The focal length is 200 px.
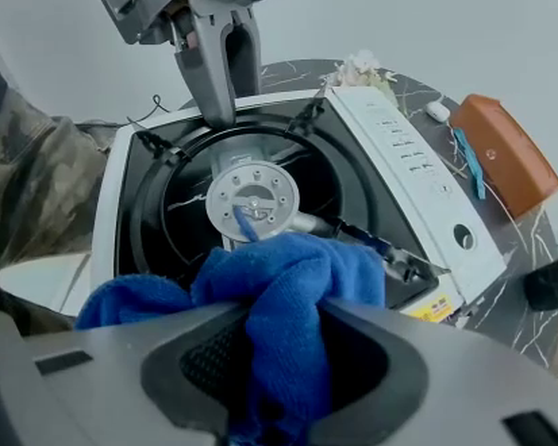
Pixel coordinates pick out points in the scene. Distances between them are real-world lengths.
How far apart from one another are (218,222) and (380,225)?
114 millimetres

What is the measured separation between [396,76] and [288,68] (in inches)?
11.25

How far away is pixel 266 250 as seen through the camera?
0.108 metres

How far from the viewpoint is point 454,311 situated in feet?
0.369

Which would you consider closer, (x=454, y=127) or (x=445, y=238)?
(x=445, y=238)

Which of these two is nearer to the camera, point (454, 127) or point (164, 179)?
point (164, 179)

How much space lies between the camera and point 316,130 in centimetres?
17.4

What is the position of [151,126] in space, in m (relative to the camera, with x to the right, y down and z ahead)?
(-0.133, -0.096, 0.180)

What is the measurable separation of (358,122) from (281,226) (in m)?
0.136

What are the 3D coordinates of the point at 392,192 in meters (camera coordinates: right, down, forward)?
(0.091, -0.023, 0.148)

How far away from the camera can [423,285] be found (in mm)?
119

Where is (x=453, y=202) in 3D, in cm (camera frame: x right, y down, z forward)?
(15.3, -1.5, 14.5)

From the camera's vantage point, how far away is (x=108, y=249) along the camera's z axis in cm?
12.5

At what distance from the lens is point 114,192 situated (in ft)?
0.473

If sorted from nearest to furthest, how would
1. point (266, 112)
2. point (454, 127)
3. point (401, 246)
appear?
point (401, 246) < point (266, 112) < point (454, 127)

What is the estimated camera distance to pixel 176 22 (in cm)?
10.4

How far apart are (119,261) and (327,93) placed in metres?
0.254

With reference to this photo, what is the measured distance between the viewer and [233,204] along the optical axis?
5.83 inches

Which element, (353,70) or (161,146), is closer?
(161,146)

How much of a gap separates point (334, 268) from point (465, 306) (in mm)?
110

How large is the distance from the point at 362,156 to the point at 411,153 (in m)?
0.053

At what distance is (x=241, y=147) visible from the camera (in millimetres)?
169

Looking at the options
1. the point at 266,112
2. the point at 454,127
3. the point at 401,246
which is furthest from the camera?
the point at 454,127
